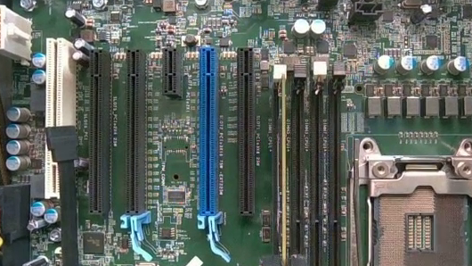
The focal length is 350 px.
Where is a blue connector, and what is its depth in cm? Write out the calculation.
Pixel: (210, 218)
Edges: (201, 47), (214, 253)
Size in pixels = √((214 - 201)² + (253 - 47)²) = 206 px
Real size ≈ 10.9 cm
Depth = focal length · real size / size in pixels = 350 · 10.9 / 206 = 18.5 cm
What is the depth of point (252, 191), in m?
0.193
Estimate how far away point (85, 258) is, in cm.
19.9
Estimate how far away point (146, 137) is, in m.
0.199
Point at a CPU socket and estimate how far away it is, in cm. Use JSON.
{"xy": [426, 202], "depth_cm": 19.2}
